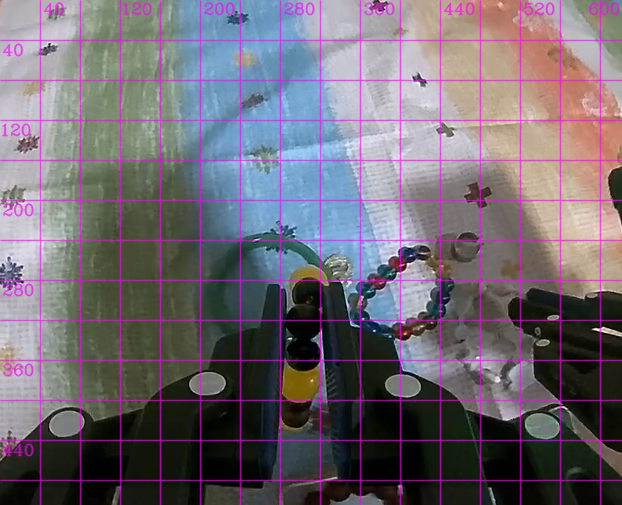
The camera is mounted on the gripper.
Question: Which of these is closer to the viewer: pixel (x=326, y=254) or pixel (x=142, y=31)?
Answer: pixel (x=326, y=254)

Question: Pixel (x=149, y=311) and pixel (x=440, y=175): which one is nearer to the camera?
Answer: pixel (x=149, y=311)

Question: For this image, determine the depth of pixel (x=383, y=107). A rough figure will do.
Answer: 0.34 m

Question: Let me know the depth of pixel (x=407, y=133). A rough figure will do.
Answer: 0.33 m

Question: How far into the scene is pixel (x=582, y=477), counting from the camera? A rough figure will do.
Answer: 0.05 m

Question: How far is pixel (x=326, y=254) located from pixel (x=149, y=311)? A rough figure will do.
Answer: 0.12 m

